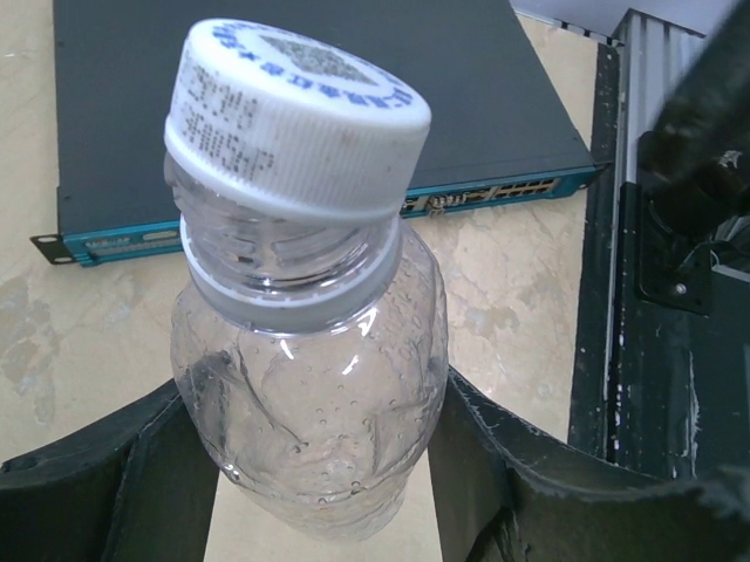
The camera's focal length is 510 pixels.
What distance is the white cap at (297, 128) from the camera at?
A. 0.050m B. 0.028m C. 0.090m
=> A. 0.050m
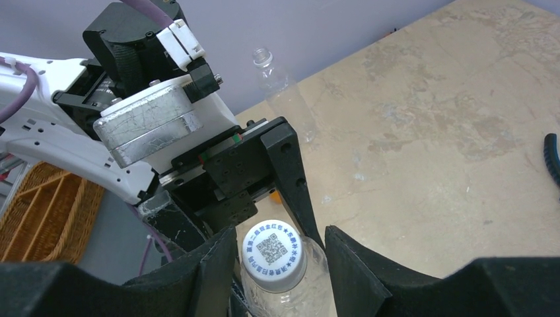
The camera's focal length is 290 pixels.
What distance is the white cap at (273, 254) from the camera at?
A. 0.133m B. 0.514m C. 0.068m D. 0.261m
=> A. 0.133m
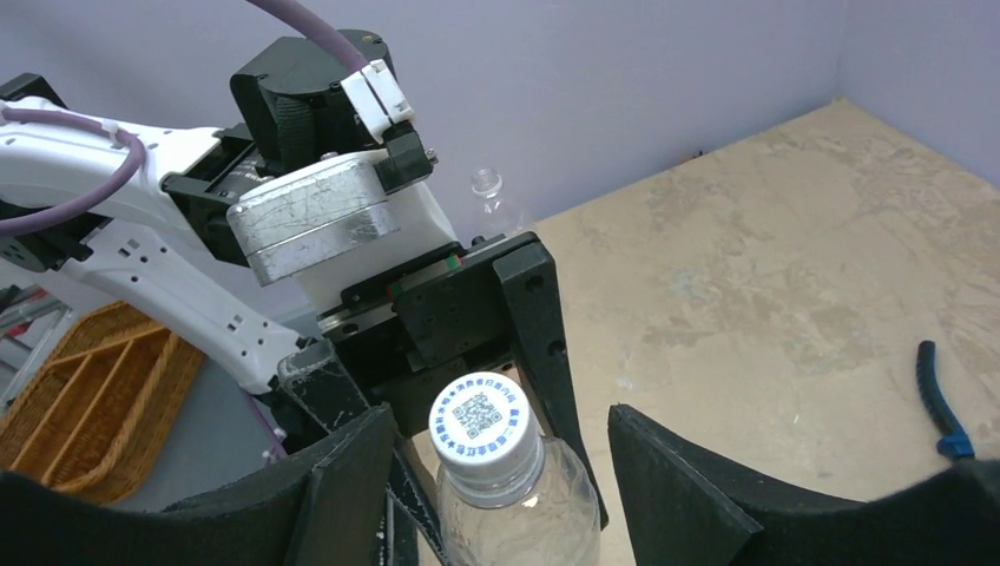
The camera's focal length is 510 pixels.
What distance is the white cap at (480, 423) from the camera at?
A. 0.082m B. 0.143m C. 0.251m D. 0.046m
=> B. 0.143m
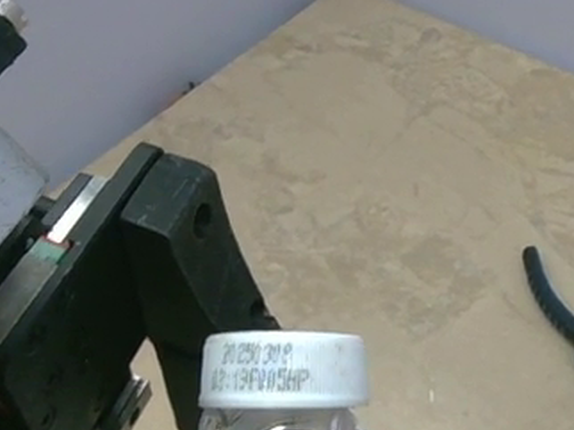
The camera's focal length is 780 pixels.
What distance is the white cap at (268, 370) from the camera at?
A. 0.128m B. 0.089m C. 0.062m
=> A. 0.128m
